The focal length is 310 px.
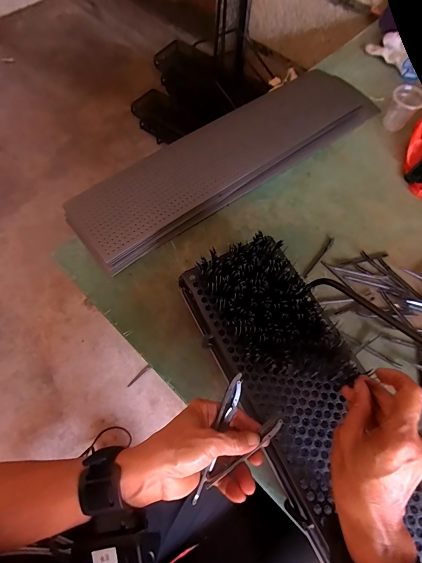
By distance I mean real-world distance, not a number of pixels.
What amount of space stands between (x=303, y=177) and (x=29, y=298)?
97.8 centimetres

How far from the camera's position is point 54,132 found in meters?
1.369

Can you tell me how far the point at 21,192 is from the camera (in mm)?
1274

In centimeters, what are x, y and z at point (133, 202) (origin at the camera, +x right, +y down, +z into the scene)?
(-12.7, -12.8, 50.5)

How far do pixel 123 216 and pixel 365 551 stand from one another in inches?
18.82

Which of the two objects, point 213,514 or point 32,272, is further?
point 32,272

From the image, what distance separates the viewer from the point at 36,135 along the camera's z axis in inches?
52.41

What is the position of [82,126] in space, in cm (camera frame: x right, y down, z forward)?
(-60.3, -72.7, 145.7)

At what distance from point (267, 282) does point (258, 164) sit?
0.282 m

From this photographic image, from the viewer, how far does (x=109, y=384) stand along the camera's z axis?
962mm

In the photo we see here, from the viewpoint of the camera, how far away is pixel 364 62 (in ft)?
2.526

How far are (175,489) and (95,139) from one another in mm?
1529

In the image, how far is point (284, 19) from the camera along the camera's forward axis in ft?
3.680

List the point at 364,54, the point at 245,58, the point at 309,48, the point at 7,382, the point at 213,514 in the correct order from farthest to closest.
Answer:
the point at 245,58 > the point at 309,48 > the point at 7,382 > the point at 364,54 > the point at 213,514

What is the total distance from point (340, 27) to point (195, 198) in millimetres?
925

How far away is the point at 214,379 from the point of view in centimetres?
43.1

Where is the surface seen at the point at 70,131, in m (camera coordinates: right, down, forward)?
(-0.647, -0.693, 1.428)

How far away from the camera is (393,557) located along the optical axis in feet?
0.731

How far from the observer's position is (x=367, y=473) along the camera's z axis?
235 mm

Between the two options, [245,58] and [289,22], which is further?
[245,58]

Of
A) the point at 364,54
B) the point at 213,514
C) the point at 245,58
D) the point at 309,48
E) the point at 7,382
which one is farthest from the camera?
the point at 245,58

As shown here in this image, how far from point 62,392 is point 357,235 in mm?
918

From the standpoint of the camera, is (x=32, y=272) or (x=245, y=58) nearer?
(x=32, y=272)
